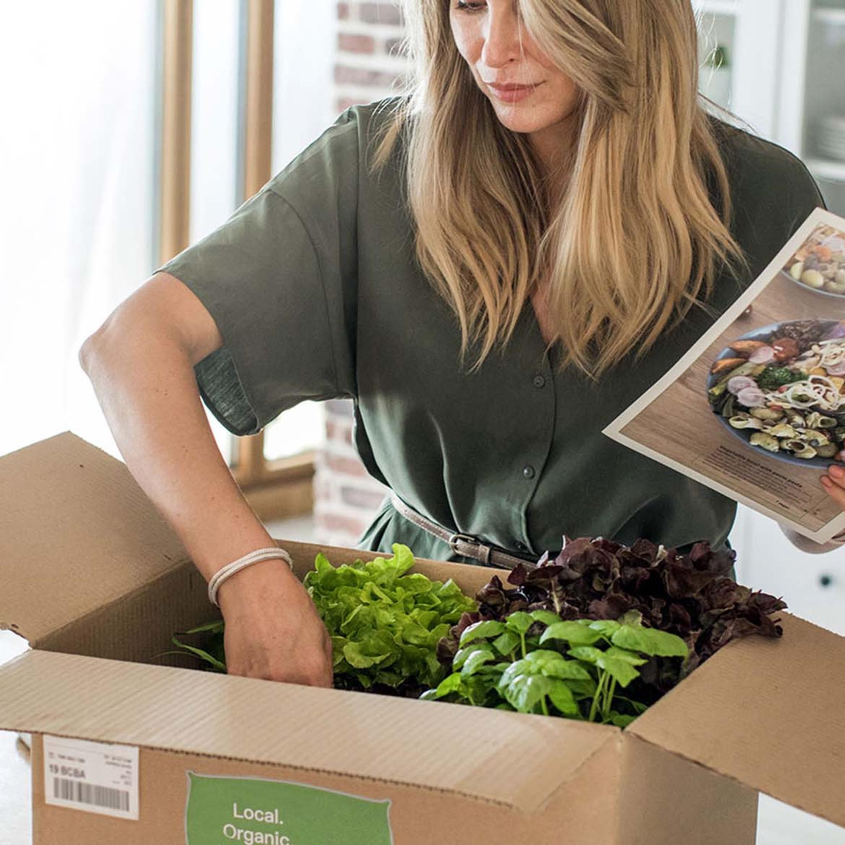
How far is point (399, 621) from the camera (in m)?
1.267
